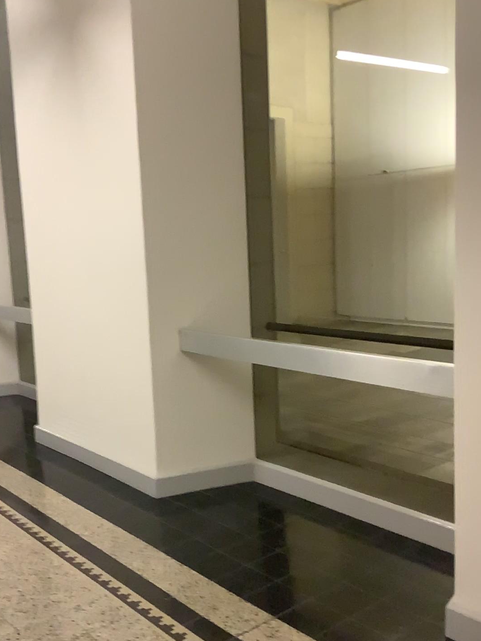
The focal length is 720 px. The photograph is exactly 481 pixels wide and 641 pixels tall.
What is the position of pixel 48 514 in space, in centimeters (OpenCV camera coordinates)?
(-103, 105, 381)

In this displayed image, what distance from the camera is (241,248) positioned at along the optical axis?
4170 mm

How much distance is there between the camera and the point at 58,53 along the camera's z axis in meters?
4.48

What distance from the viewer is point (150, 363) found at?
13.3 ft

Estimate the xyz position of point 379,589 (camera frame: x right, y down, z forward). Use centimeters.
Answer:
(57, 110, 296)

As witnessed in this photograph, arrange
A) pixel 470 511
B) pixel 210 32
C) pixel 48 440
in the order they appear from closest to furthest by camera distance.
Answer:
pixel 470 511 < pixel 210 32 < pixel 48 440

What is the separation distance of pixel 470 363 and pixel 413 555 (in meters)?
1.19

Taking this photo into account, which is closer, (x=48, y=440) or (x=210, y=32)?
(x=210, y=32)

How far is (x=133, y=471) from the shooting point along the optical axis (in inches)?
169

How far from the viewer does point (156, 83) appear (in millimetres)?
3889

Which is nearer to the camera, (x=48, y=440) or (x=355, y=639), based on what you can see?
(x=355, y=639)

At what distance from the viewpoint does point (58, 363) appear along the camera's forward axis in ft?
15.9

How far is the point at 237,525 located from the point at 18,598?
3.80 ft

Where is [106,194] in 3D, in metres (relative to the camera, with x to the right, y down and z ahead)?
(-0.79, -0.74, 4.20)

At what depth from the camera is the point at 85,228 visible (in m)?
4.53

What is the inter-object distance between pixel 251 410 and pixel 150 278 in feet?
3.39

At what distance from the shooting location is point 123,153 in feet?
13.1

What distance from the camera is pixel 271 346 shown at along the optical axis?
3.47 metres

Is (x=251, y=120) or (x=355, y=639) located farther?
(x=251, y=120)

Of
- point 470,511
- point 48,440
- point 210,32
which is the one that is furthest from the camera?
point 48,440

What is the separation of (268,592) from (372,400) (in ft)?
5.75

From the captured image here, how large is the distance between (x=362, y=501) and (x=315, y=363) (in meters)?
0.86

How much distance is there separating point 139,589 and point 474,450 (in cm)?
150
